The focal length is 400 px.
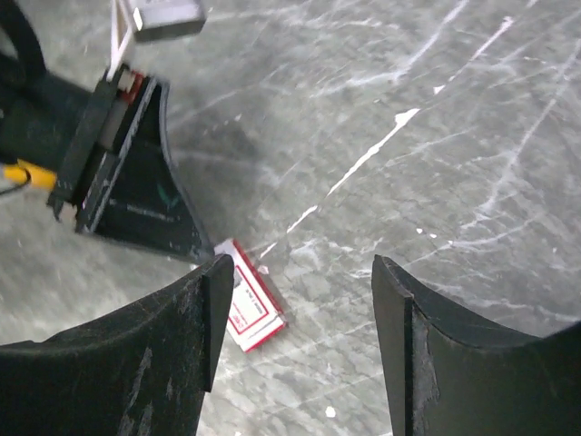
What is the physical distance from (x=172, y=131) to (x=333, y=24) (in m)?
0.166

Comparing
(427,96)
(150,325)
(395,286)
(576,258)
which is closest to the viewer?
(150,325)

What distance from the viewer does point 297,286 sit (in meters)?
0.298

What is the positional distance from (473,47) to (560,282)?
0.197 meters

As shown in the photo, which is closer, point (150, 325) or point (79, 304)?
point (150, 325)

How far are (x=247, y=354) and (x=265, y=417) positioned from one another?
0.045 metres

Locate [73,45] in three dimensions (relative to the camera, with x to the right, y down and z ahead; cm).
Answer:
(-19.9, -15.9, 37.3)

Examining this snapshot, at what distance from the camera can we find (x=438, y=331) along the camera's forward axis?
73mm

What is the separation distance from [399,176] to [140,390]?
260 mm

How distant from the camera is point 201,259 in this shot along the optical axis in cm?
27.3

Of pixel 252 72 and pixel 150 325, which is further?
pixel 252 72

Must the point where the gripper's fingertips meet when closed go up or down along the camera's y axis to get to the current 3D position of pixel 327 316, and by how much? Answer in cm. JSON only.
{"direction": "down", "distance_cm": 5.5}

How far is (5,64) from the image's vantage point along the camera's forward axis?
0.721ft

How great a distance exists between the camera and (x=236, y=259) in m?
0.293

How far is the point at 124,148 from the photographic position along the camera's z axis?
0.233 metres

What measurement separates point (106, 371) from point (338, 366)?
0.791ft

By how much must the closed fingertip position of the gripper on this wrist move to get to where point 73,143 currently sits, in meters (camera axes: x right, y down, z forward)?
(-0.122, -0.059, 0.071)

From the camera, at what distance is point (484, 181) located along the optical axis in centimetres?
29.0

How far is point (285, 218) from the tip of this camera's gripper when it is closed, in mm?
161

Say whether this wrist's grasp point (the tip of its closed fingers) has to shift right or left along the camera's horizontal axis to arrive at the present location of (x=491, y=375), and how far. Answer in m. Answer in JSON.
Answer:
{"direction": "right", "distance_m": 0.022}

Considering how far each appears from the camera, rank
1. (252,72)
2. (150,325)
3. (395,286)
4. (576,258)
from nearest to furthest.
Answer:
(150,325) → (395,286) → (576,258) → (252,72)

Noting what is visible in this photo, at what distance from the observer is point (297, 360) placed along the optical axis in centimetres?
28.7

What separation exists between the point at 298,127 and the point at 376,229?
4.12 inches

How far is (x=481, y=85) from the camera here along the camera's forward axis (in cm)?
30.5

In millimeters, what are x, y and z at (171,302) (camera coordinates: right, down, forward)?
(-29, 21, 100)

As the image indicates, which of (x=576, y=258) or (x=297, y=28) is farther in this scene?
(x=297, y=28)

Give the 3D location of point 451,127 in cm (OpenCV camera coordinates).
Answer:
(12.8, -7.1, 30.2)
